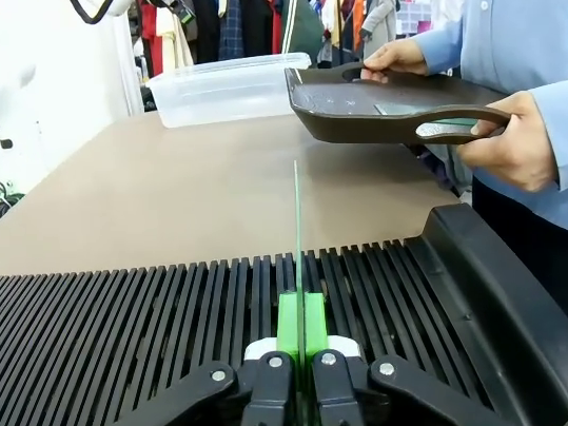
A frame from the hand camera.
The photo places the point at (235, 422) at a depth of 9.9cm.
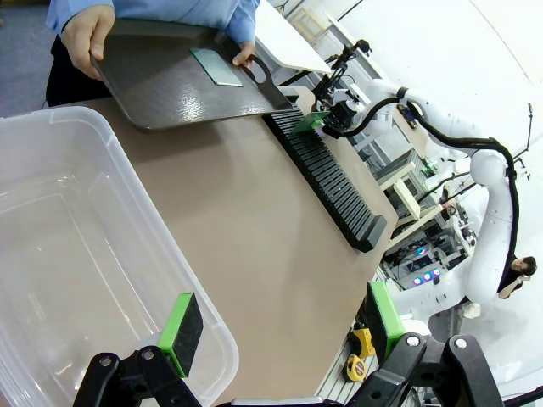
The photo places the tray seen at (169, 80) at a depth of 45.4cm.
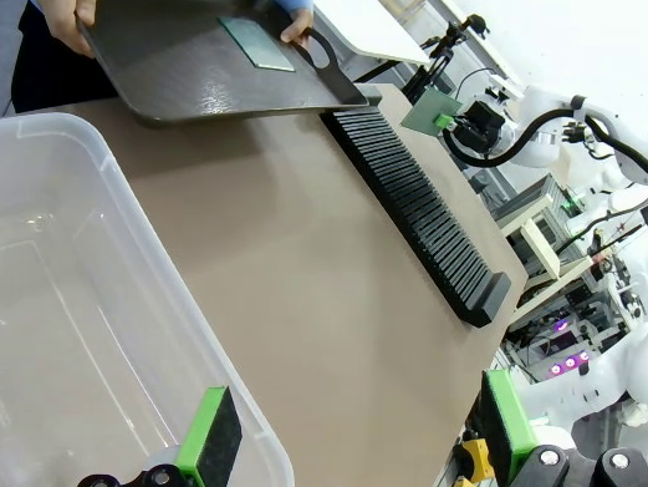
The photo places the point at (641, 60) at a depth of 292.8cm.
